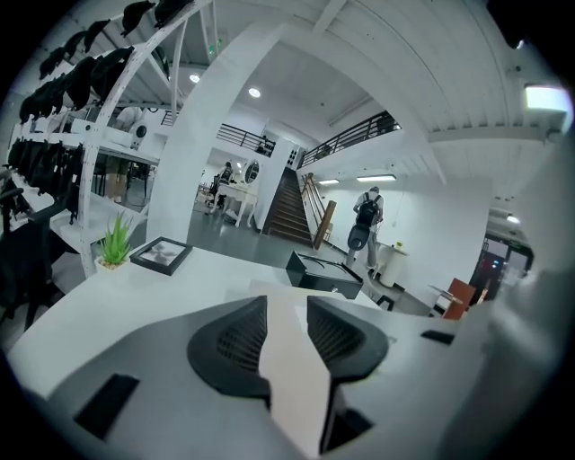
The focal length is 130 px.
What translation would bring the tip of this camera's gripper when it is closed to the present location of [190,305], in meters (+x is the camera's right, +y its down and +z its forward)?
(-0.193, 0.091, 0.098)

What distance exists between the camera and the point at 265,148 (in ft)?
18.677

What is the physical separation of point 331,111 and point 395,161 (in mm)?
4442

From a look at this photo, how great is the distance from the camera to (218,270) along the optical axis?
0.356m

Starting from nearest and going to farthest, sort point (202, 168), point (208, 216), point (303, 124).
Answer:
point (202, 168) < point (208, 216) < point (303, 124)

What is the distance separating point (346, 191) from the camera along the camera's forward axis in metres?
4.520

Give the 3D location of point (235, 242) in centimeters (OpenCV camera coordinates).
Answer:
(-85.5, 19.5, 218.7)

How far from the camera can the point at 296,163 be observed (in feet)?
20.931

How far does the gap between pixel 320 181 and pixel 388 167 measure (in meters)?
2.864

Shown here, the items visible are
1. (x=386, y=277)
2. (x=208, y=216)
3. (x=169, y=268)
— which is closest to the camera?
(x=169, y=268)

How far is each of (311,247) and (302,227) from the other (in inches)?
27.99

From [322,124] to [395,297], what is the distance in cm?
719.7

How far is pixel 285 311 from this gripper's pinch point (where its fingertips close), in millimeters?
129

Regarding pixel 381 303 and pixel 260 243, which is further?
pixel 260 243

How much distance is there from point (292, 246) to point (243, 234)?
43.18 inches

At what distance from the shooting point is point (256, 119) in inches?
200.40

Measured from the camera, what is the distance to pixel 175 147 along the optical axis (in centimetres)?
61.4

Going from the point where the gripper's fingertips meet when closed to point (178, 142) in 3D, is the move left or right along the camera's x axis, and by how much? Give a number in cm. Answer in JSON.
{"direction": "left", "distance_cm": 67.0}

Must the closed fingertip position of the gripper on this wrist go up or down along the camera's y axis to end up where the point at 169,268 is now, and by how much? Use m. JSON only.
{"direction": "down", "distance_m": 0.035}

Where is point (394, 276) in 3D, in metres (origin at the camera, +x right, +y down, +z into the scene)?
(2.286, 0.973, 2.355)

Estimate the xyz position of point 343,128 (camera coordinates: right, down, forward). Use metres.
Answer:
(2.517, -4.521, 4.947)

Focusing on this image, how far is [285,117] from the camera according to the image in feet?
16.825

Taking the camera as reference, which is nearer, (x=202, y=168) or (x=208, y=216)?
(x=202, y=168)

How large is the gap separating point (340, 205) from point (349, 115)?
418.5cm

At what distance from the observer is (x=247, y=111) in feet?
15.734

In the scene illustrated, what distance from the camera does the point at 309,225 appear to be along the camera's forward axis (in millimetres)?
4190

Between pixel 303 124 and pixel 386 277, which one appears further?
pixel 303 124
